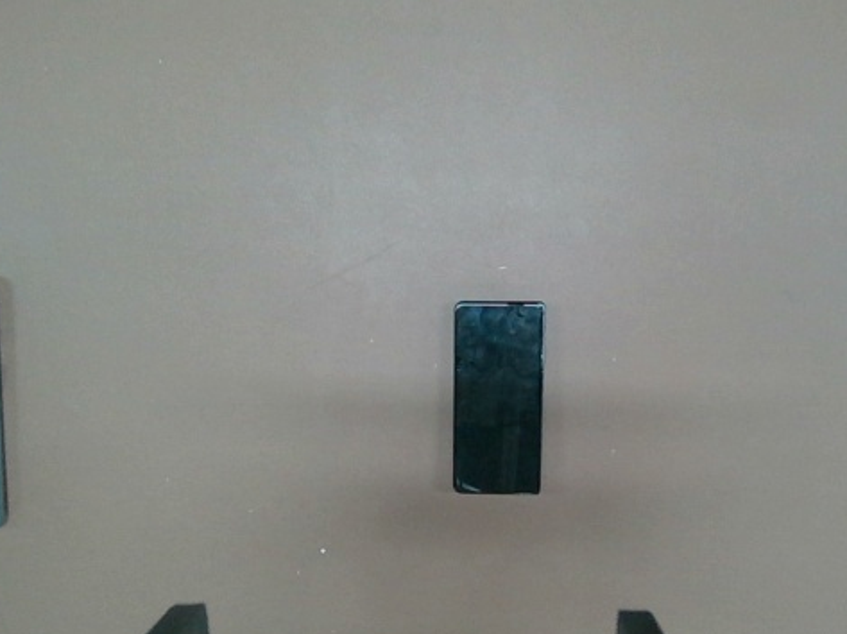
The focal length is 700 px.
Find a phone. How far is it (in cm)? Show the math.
Location: (498, 378)
Edges: (496, 494), (500, 302)
Size in the image = √((500 - 496)² + (494 - 302)²) = 192 px
Real size ≈ 15.6 cm
Distance = focal length · real size / size in the image = 700 · 15.6 / 192 = 56.9 cm
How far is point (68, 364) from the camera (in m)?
0.560
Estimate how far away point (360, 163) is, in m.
0.541
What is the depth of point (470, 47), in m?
0.529
